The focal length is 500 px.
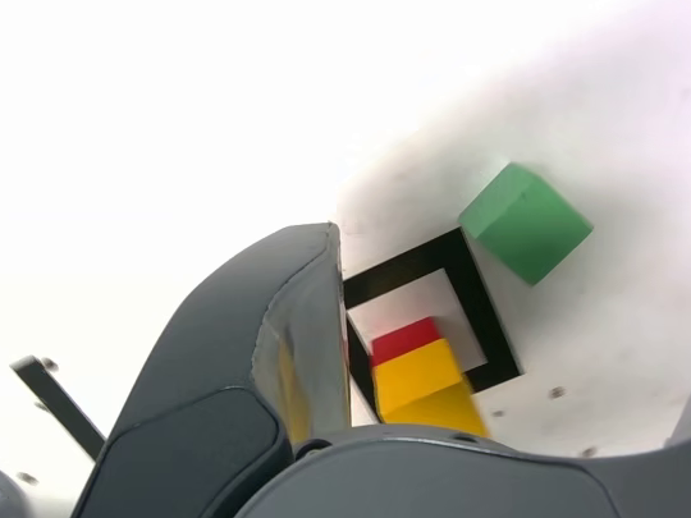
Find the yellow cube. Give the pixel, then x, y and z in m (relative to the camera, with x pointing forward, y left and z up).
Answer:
(428, 381), at (0.233, -0.039, -0.058)

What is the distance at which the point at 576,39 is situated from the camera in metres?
0.244

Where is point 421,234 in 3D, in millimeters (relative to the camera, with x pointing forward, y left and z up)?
(278, -42, 13)

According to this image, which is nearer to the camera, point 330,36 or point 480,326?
point 330,36

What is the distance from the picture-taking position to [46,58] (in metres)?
0.245

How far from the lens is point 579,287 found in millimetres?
289

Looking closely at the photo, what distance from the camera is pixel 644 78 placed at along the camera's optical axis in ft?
0.820

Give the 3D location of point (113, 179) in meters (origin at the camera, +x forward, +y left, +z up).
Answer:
(0.266, 0.125, 0.043)

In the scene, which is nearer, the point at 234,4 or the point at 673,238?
the point at 234,4

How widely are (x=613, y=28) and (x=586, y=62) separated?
0.018 metres

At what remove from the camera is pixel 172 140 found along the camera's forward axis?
0.259 metres

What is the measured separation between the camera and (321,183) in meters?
0.268

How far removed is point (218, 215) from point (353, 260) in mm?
79

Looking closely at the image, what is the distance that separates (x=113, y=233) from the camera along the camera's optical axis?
0.277 meters

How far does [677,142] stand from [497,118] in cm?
9.5

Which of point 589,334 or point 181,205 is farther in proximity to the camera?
point 589,334

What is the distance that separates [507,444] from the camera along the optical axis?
328 millimetres

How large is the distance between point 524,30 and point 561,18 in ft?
0.058
